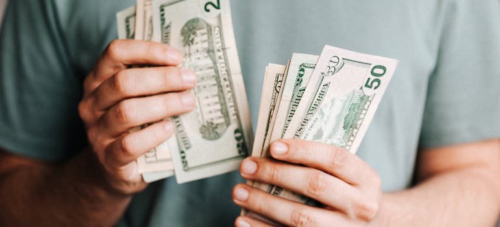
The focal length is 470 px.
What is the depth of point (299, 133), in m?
0.37
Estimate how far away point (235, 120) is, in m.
0.42
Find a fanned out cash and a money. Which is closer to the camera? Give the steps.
Fanned out cash: at (320, 104), depth: about 37.7 cm
Money: at (162, 152), depth: about 42.1 cm
Compare the depths: 37.7 < 42.1
Closer to the camera: fanned out cash
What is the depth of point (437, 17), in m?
0.42
